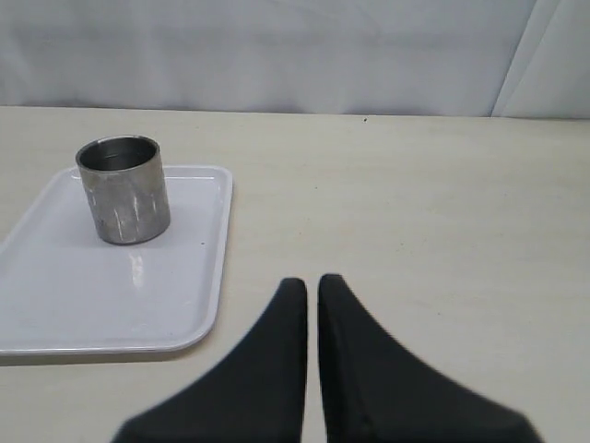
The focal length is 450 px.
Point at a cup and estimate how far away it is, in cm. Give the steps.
Location: (122, 174)
Edges: (114, 137), (132, 243)
Size in pixels = sqrt((132 - 114)^2 + (243 - 137)^2) = 108 px
True size ≈ 10.4 cm
Distance = focal length * true size / size in pixels = 450 * 10.4 / 108 = 43.3 cm
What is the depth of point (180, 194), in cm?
51.4
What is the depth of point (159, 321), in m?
0.363
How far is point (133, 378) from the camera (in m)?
0.320
